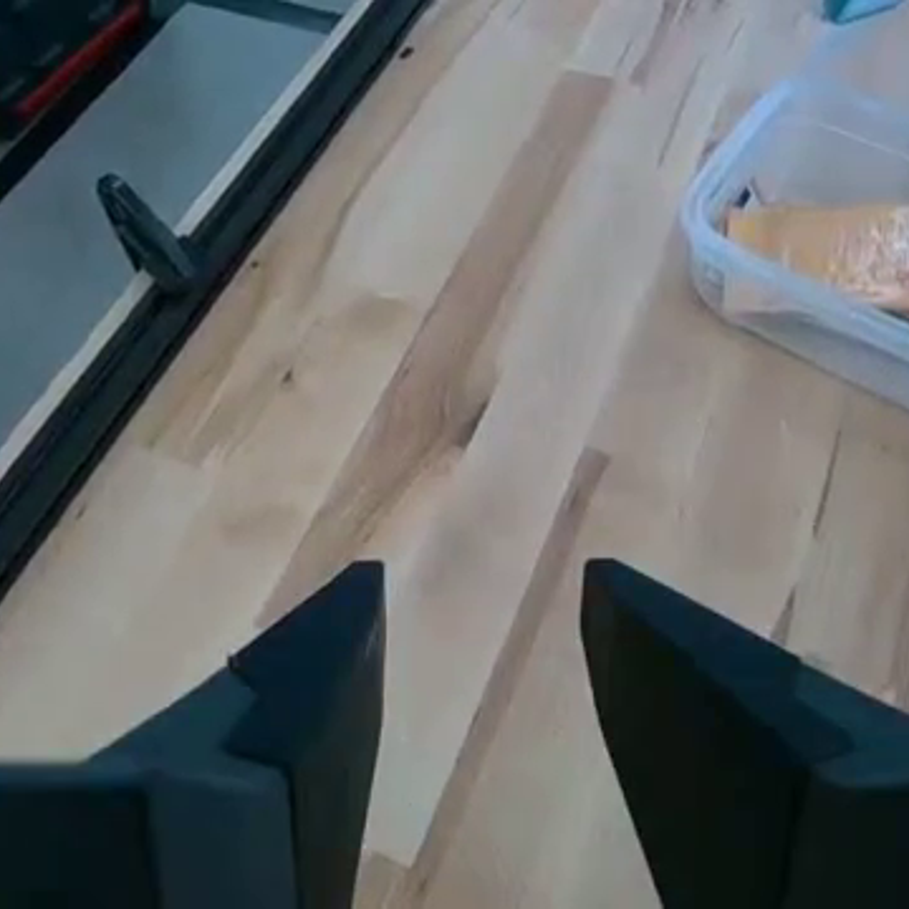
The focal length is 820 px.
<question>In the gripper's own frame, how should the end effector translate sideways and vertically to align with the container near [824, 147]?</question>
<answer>right by 19.4 cm; up by 6.4 cm</answer>
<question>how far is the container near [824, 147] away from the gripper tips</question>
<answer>40.1 cm</answer>
